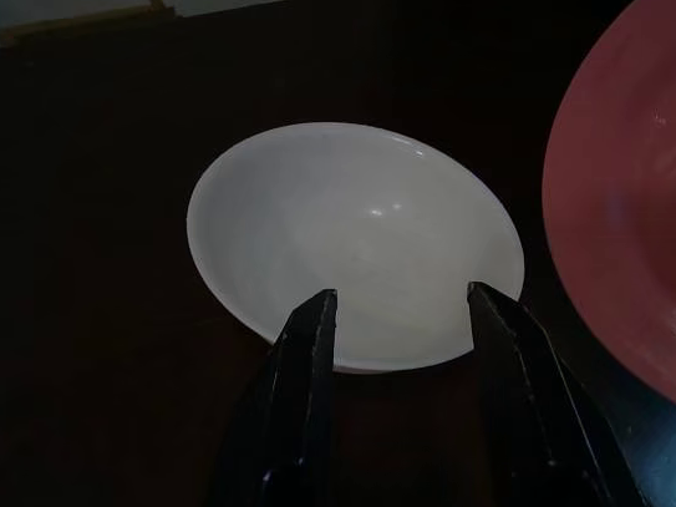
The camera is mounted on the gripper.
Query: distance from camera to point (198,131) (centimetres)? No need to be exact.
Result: 34
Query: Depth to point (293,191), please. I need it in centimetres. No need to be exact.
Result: 28
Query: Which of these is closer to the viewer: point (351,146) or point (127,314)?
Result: point (127,314)
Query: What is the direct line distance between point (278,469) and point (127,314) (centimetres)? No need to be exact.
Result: 19
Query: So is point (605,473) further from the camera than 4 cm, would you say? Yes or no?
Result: yes
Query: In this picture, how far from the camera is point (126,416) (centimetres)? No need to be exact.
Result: 21
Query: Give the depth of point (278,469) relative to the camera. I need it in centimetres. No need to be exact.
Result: 7
